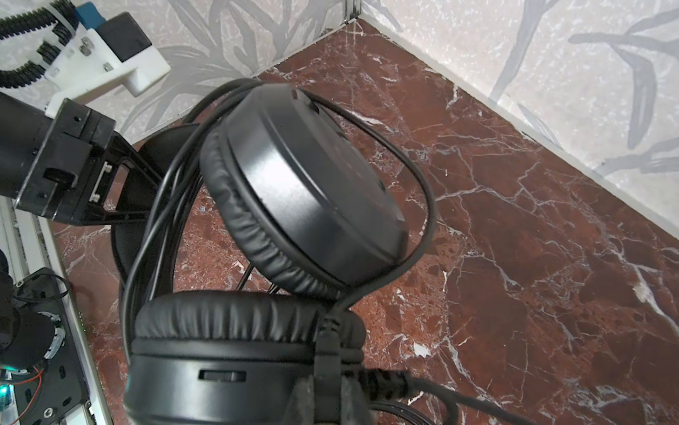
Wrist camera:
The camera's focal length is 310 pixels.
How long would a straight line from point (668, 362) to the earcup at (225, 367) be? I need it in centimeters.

51.8

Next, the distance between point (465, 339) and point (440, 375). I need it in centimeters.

5.3

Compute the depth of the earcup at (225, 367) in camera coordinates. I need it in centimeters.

10.2

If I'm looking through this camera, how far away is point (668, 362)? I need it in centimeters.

38.7

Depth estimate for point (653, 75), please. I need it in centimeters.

42.1

